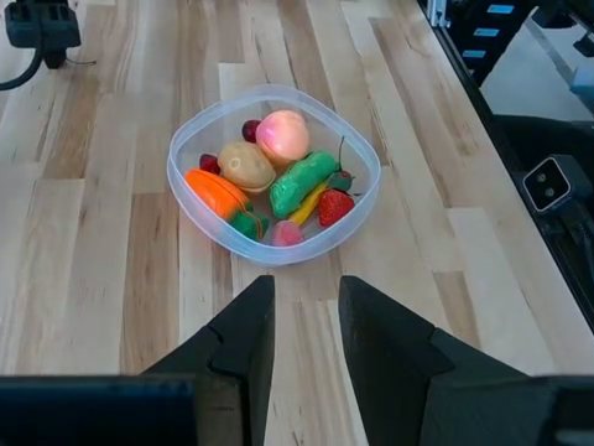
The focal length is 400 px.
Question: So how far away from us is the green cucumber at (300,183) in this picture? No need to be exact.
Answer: 35 centimetres

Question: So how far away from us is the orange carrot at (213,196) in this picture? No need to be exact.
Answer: 33 centimetres

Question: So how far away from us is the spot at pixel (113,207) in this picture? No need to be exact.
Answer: 36 centimetres

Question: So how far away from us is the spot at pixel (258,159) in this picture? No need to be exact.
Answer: 37 centimetres

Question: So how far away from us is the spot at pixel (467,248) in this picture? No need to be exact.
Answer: 40 centimetres

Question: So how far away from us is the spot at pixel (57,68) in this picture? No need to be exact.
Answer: 44 centimetres

